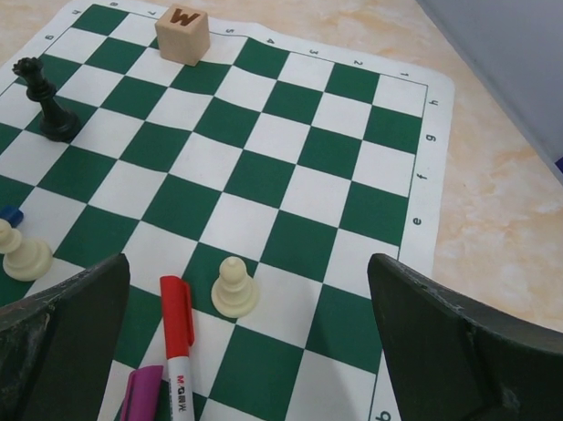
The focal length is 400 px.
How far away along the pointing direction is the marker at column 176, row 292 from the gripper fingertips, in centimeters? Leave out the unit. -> 1.7
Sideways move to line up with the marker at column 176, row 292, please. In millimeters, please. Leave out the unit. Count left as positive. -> 39
